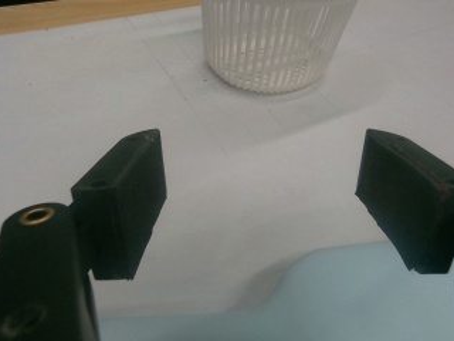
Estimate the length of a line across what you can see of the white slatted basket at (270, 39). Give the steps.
Physical size ~ 11.7 cm
Edges: (205, 46), (335, 46)
Apparent size = 335 - 205 = 130 px
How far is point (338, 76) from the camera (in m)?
0.32
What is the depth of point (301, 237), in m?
0.20
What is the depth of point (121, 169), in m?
0.08
